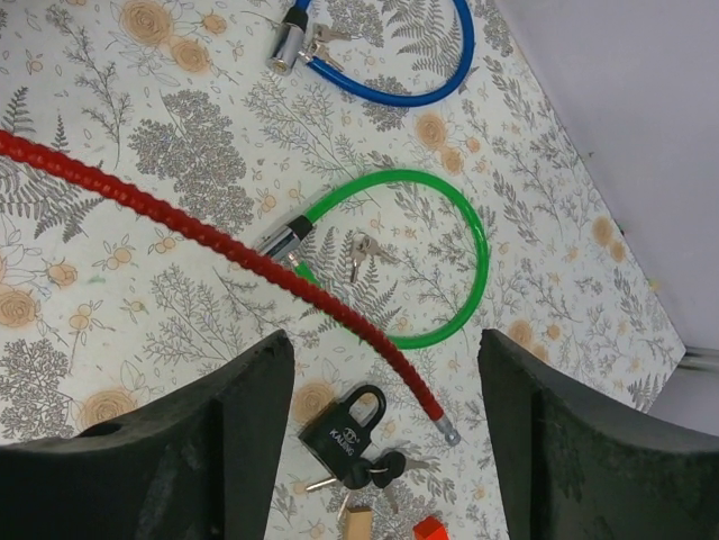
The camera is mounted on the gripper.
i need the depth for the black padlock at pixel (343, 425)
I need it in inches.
Approximately 17.8 in.
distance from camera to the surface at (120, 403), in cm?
Roughly 40.0 cm.
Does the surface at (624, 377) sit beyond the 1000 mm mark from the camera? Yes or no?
no
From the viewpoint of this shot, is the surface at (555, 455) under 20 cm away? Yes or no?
yes
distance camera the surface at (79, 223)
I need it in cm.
Roughly 39.4 cm from the viewpoint.
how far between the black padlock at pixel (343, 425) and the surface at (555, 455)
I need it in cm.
The distance is about 39.6 cm.
